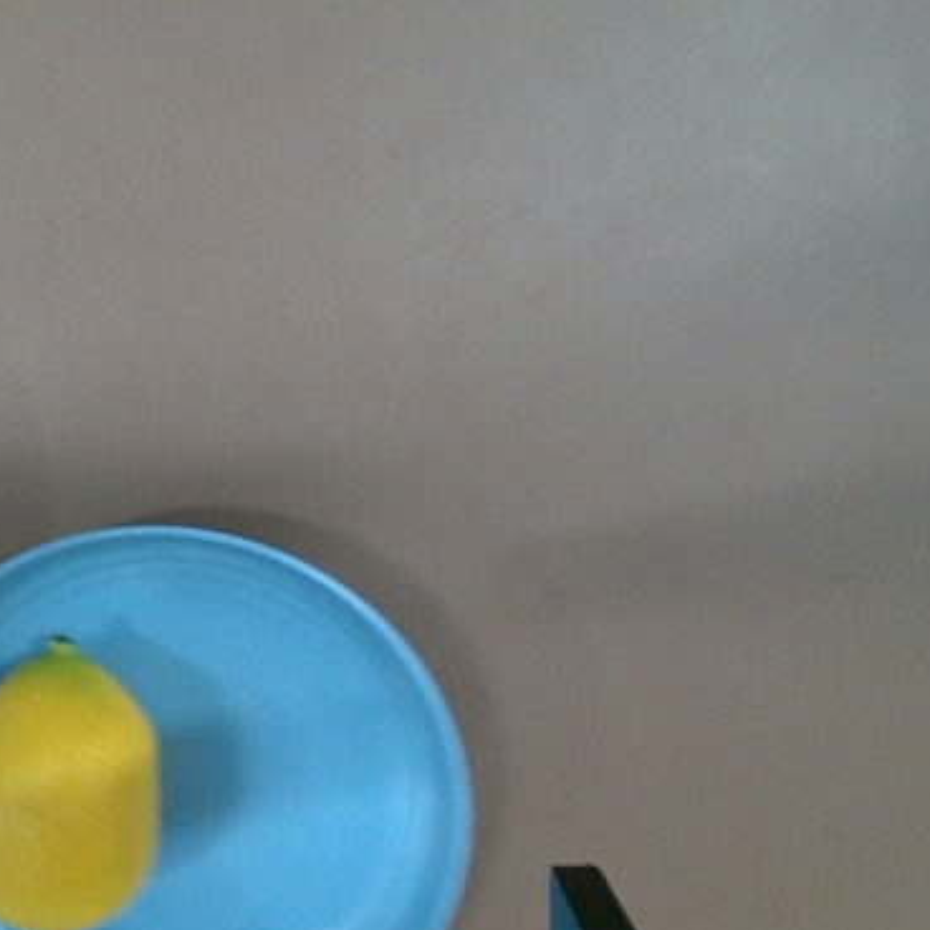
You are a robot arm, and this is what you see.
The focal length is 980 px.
In my own camera frame, to point at the blue plate at <299, 903> I have to go down.
The gap from the gripper tips to the lemon is around 138 millimetres.
The gripper's remaining advance to be level with the blue plate at <299, 903> is 167 millimetres.
Measured left/right from the fingertips, the blue plate at <299, 903> sits 2 millimetres to the right.
